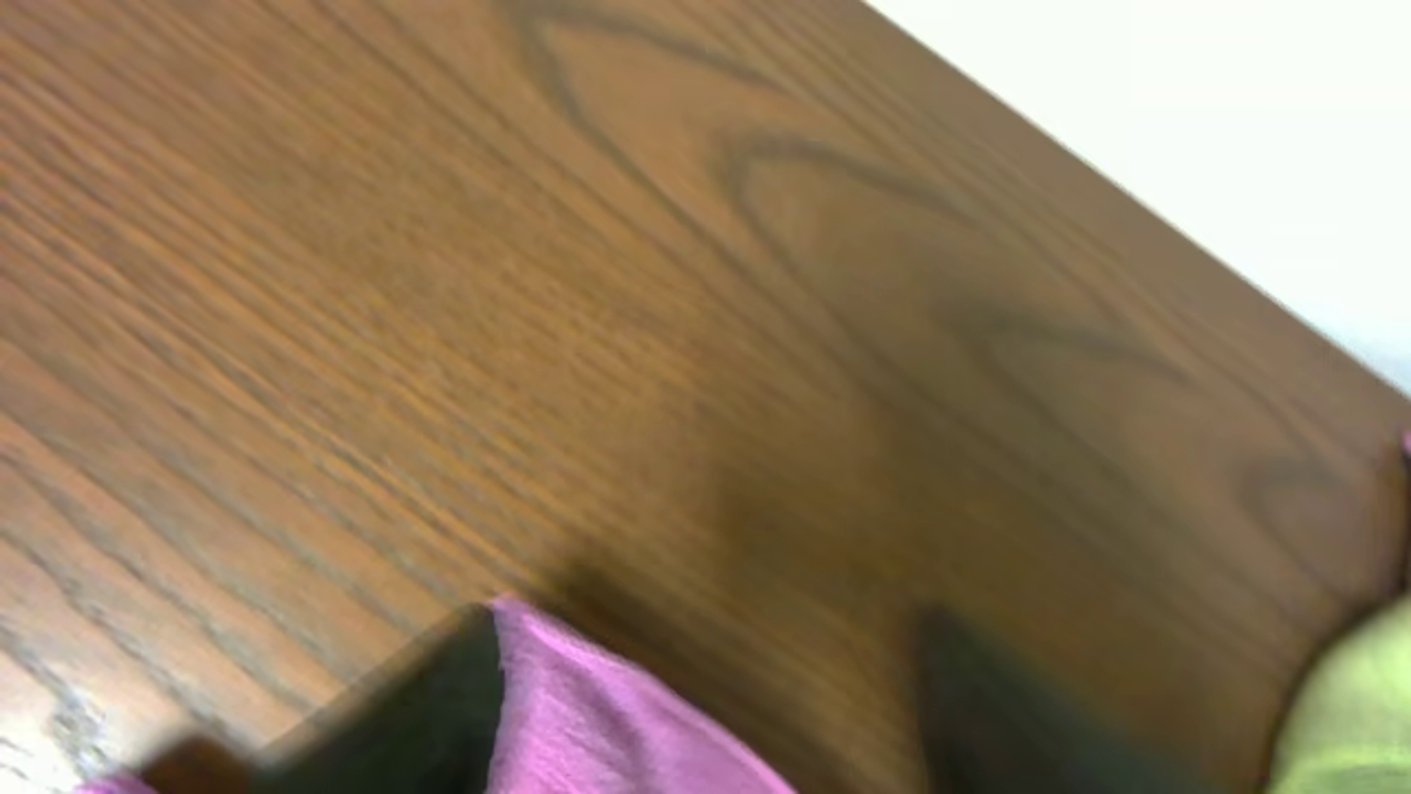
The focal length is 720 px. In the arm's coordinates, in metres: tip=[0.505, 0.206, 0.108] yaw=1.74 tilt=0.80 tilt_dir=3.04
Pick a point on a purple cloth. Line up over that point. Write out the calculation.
Purple cloth: at (605, 735)
Going straight down, the gripper lands at: (591, 647)
Error right in the image ≈ 0.004 m
Error up in the image ≈ -0.023 m
Image right, in the arm's axes = (cos(yaw), sin(yaw)) = (cos(1.74), sin(1.74)) = (-0.168, 0.986)
Image up, in the arm's axes = (-sin(yaw), cos(yaw)) = (-0.986, -0.168)
Move = error right · image right + error up · image up = 0.004 · (-0.168, 0.986) + (-0.023) · (-0.986, -0.168) = (0.022, 0.008) m
Goal = tip + move = (0.505, 0.206) + (0.022, 0.008) = (0.527, 0.214) m
Length of the move = √(0.022² + 0.008²) = 0.023 m
Lined up already (within 0.02 m)? 0.023 ≥ 0.02, so no
